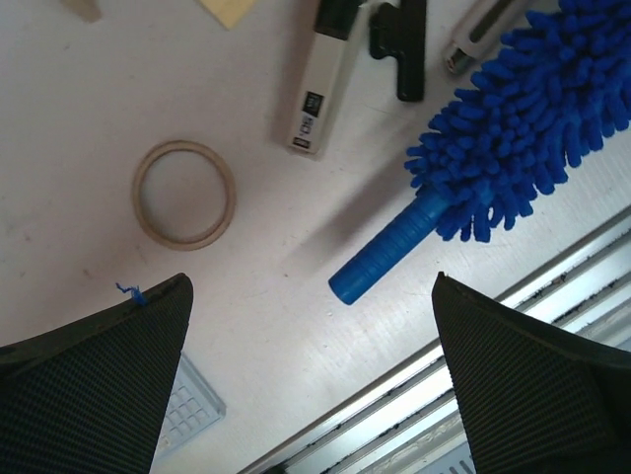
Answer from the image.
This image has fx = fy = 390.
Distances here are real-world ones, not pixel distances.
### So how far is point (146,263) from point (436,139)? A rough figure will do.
About 264 mm.

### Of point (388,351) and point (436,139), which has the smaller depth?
Point (436,139).

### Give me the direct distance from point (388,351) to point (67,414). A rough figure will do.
About 298 mm.

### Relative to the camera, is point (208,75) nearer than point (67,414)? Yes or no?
No.

